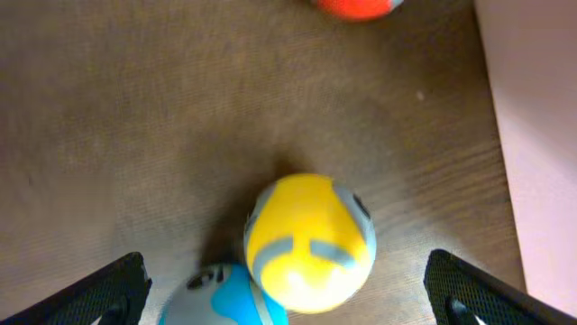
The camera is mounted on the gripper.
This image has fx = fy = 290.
<question>Work out how far the surface at column 559, row 257 is from the camera's viewpoint. (Unit: millimeters)</question>
<answer>Approx. 148 mm</answer>
<question>is the surface at column 467, row 101 more distant from the lens than the surface at column 97, row 292</question>
<answer>Yes</answer>
<question>From where this photo was taken, how far away is the surface at column 308, row 32, in millimeters?</question>
<answer>Approx. 155 mm</answer>
<question>How far back from the lens is the surface at column 290, row 64, in millimeters?</question>
<answer>Approx. 157 mm</answer>
<question>does the camera sit more than 70 mm from the surface at column 104, row 54</question>
<answer>Yes</answer>
